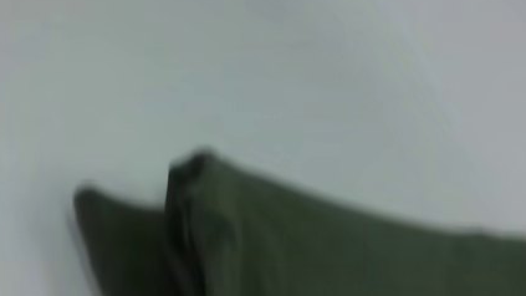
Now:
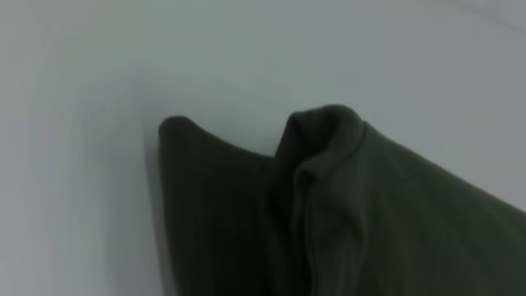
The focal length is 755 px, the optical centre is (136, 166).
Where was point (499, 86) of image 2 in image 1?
[342, 125]
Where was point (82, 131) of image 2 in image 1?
[15, 206]
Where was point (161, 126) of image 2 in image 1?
[74, 193]
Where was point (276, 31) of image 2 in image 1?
[154, 112]
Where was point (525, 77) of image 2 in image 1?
[362, 116]
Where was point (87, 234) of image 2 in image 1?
[35, 280]
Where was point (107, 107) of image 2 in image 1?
[31, 187]
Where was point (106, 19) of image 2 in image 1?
[17, 123]
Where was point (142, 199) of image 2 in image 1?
[73, 249]
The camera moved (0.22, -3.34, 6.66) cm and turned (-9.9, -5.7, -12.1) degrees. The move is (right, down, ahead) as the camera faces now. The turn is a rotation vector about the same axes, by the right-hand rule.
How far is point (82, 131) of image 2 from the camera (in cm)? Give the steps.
In image 1: (15, 206)
Lens distortion: small
With the camera's turn undone = (15, 206) rotated by (9.9, 5.7, 12.1) degrees = (98, 58)
Parallax in y = 58 - 131 = -73 px
Pixels from centre = 58 - 166 = -108 px
Depth = (focal length · move down - pixels from centre · move ahead) / parallax = (755 · (-3.34) - (-108) · 6.66) / (-73) = (-2521.7 - (-719.28)) / (-73) = -1802.42 / (-73) = 24.7 cm
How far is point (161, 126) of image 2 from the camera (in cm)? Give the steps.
In image 1: (74, 193)
Lens distortion: small
With the camera's turn undone = (74, 193) rotated by (9.9, 5.7, 12.1) degrees = (158, 57)
Parallax in y = 57 - 126 = -69 px
Pixels from centre = 57 - 166 = -109 px
Depth = (focal length · move down - pixels from centre · move ahead) / parallax = (755 · (-3.34) - (-109) · 6.66) / (-69) = (-2521.7 - (-725.94)) / (-69) = -1795.76 / (-69) = 26.0 cm
